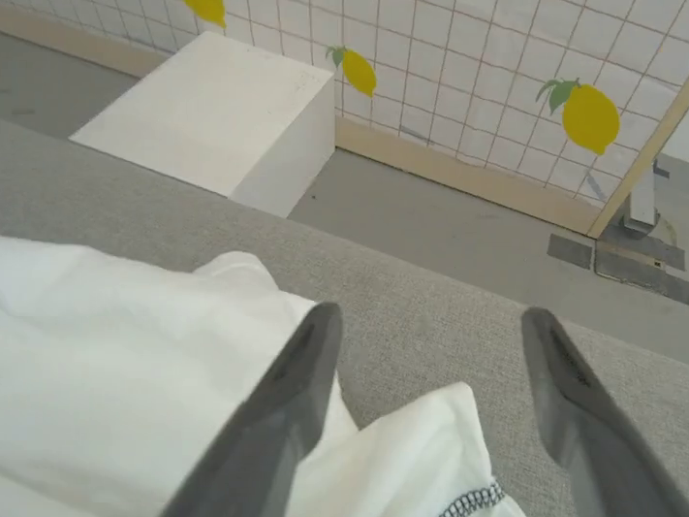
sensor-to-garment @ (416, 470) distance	14.9cm
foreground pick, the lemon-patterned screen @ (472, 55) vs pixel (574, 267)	the lemon-patterned screen @ (472, 55)
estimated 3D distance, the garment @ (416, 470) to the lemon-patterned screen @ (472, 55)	59.7cm
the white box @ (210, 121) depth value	66.0cm
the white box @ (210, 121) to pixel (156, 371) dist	54.2cm
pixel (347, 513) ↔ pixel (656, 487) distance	10.7cm
